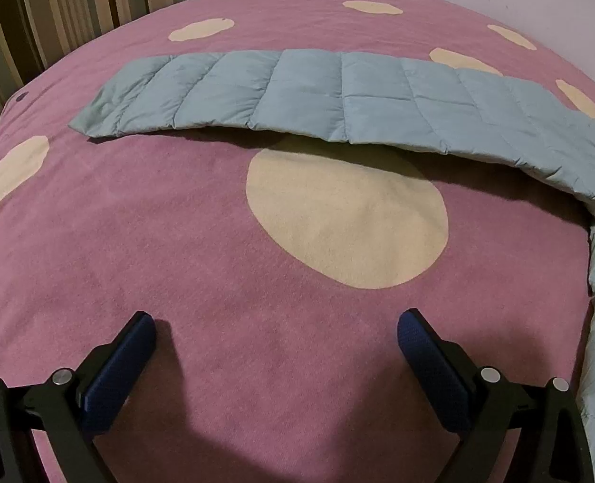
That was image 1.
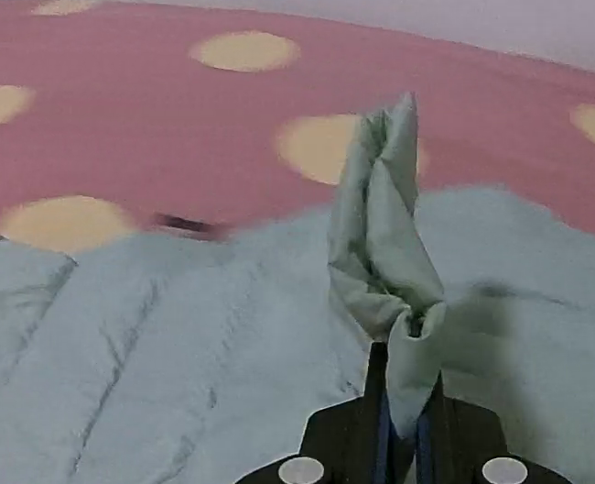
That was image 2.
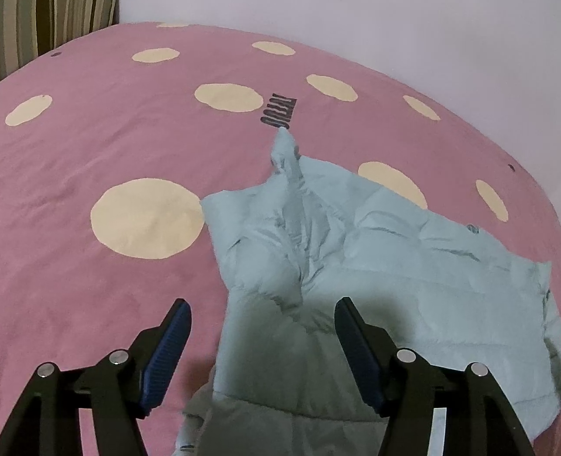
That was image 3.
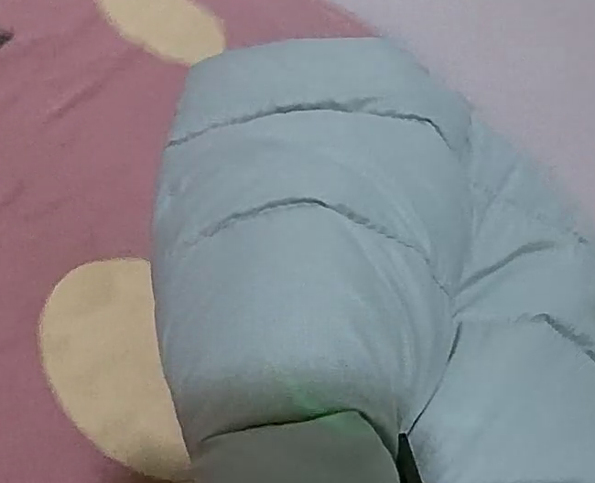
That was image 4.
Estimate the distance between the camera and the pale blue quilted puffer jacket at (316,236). 116 millimetres
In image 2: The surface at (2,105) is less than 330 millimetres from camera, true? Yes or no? No
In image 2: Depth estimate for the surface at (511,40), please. 608 millimetres
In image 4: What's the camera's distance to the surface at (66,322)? 203 millimetres
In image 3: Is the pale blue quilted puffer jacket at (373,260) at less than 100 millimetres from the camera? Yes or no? No
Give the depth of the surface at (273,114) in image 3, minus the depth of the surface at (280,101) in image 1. 200 millimetres
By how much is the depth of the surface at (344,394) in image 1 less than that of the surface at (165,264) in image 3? 103 millimetres
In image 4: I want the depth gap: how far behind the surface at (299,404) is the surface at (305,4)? 471 millimetres
